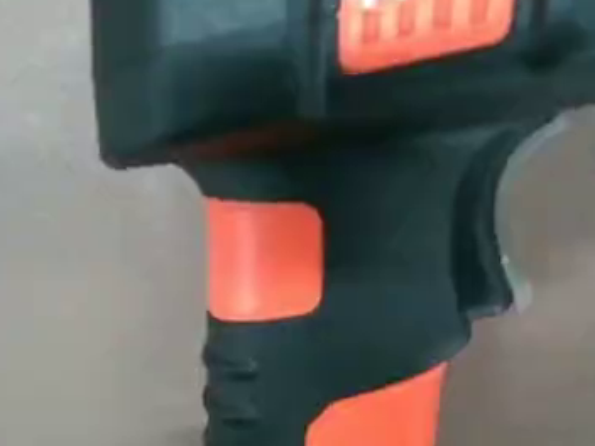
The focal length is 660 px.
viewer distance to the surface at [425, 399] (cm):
11.6
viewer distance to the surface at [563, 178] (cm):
14.3
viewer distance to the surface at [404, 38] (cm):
8.9
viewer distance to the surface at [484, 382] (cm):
15.3
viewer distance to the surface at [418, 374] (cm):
11.4
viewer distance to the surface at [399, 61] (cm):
9.0
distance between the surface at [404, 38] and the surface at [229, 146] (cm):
3.2
